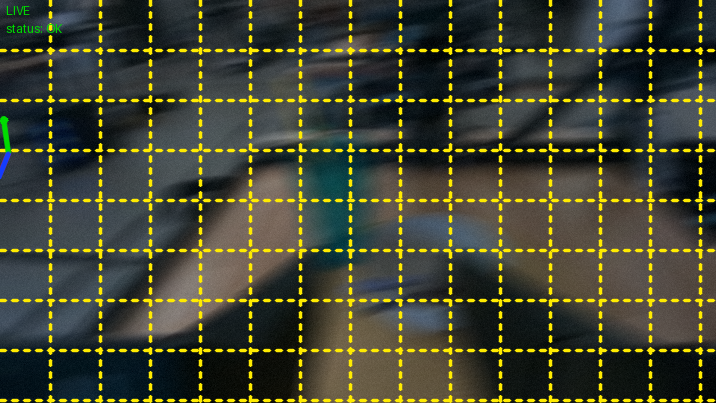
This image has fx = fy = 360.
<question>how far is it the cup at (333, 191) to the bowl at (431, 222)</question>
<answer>~5.1 in</answer>
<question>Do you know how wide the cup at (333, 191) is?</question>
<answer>~2.9 in</answer>
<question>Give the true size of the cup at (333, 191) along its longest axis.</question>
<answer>~7.0 in</answer>
